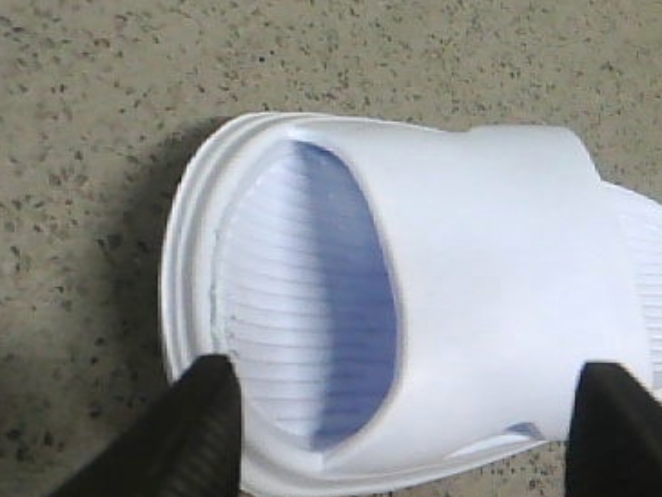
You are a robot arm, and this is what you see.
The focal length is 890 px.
Input: Judge whether point [42, 57] lies more than 10 centimetres away from the camera. Reply YES or NO.
Output: YES
Input: Does point [254, 454] or point [630, 282] sit farther from the camera?
Output: Point [630, 282]
Input: From point [42, 57], how far is point [592, 11]?
Output: 27.4 centimetres
Input: Need depth of point [467, 267] from the camera.
Output: 21.6 centimetres
Input: need distance point [630, 282] to point [133, 165]
Output: 13.4 centimetres
